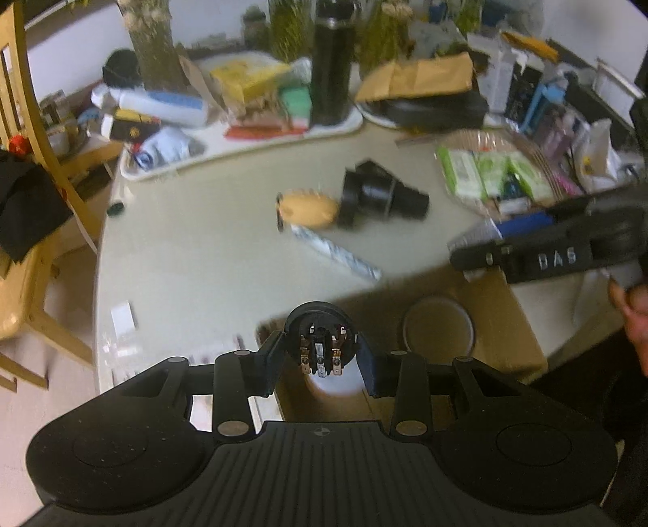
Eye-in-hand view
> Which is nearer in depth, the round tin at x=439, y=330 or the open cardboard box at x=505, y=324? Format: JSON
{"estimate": "open cardboard box"}
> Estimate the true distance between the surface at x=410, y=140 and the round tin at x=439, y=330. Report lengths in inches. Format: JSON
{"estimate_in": 13.4}
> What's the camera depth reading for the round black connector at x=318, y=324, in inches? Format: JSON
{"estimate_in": 5.8}
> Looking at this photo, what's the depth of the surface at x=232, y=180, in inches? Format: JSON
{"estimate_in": 16.1}
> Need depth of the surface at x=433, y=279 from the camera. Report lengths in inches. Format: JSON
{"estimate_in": 11.1}
